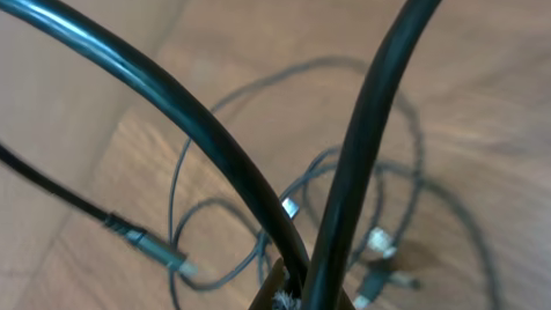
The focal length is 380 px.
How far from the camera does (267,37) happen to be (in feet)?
1.213

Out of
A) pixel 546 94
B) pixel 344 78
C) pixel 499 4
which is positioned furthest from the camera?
pixel 344 78

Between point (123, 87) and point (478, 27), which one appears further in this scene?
point (123, 87)

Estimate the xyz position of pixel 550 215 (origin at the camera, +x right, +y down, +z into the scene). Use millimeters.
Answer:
(156, 35, 200)

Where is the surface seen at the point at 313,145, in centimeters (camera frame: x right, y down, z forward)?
(3.1, -0.8, 30.5)

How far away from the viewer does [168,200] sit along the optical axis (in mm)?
387

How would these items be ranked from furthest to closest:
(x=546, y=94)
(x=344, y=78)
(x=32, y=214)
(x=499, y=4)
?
1. (x=32, y=214)
2. (x=344, y=78)
3. (x=499, y=4)
4. (x=546, y=94)

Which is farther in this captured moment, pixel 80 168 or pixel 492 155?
pixel 80 168

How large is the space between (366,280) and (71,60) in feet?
1.250

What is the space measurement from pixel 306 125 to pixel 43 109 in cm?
30.0

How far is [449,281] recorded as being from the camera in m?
0.221

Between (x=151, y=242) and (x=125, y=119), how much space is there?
0.555 feet

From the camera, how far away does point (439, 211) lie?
0.235m

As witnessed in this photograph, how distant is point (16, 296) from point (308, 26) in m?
0.475

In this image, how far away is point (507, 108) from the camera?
0.227 metres

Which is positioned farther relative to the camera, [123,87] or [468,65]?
[123,87]

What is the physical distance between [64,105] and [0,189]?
4.28 inches

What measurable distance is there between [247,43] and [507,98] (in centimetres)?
24.9

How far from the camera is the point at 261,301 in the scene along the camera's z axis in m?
0.071

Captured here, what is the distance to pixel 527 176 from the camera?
0.693ft

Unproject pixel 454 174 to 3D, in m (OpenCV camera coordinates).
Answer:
(0.117, 0.012, 0.236)

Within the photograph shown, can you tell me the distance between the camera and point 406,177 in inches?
9.97

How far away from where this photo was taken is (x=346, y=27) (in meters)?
0.318
